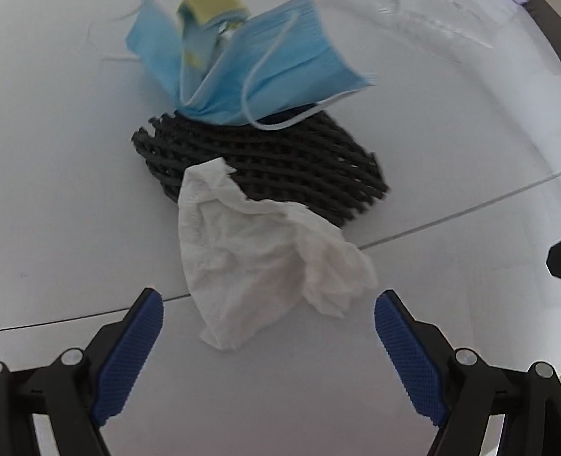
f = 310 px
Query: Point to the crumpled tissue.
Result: column 264, row 262
